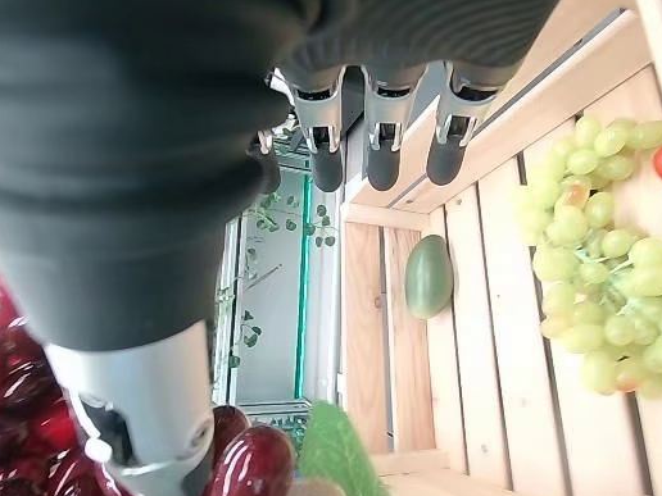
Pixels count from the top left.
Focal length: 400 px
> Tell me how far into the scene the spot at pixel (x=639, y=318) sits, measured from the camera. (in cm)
26.9 centimeters, roughly.
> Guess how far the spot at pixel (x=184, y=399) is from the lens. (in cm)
Roughly 7.4 centimeters.
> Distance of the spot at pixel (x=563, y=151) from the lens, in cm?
35.0 centimeters, roughly.
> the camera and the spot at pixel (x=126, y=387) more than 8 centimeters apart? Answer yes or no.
no
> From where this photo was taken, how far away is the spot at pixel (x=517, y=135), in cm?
42.1 centimeters, roughly.
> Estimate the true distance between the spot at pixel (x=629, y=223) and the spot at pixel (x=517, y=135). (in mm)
Around 145 millimeters, point to point.
